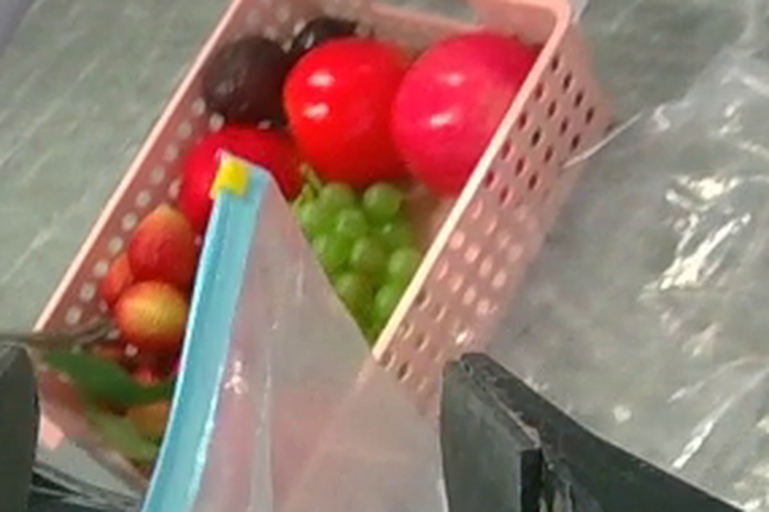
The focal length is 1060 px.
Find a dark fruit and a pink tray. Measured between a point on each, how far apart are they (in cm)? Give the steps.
Dark fruit: at (244, 79), depth ≈ 55.3 cm
Pink tray: at (489, 230), depth ≈ 46.4 cm
Offset in the image plane ≈ 13.6 cm
Depth offset = 55.3 − 46.4 = 8.9 cm
Distance = √(offset in the image plane² + depth offset²) = √(13.6² + 8.9²) = 16.3 cm
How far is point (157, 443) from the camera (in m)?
0.526
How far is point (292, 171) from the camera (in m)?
0.556
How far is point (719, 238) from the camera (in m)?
0.456
